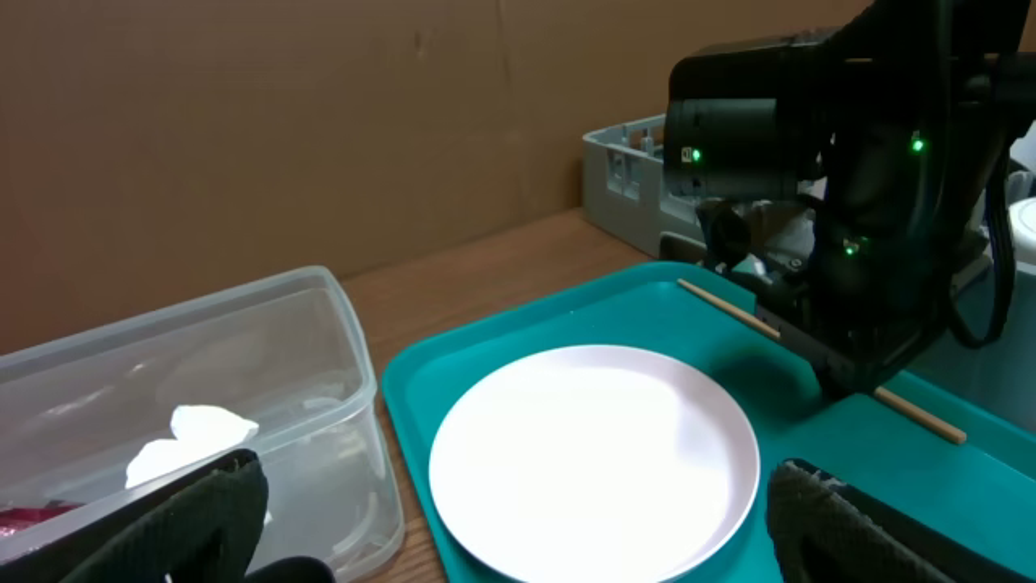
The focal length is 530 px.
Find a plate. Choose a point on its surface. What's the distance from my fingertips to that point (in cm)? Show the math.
Where the fingertips would meet: pixel (514, 479), depth ≈ 9.5 cm
Plate: pixel (594, 460), depth ≈ 31.4 cm
Ahead = object depth − fingertip depth = 31.4 − 9.5 = 21.9 cm
Right of the fingertips ≈ 4.6 cm
Down from the fingertips ≈ 6.6 cm
Straight-line distance = √(ahead² + right² + down²) = √(21.9² + 4.6² + 6.6²) = 23.3 cm
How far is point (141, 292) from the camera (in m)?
0.526
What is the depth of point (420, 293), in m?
0.547
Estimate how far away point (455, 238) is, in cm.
64.6
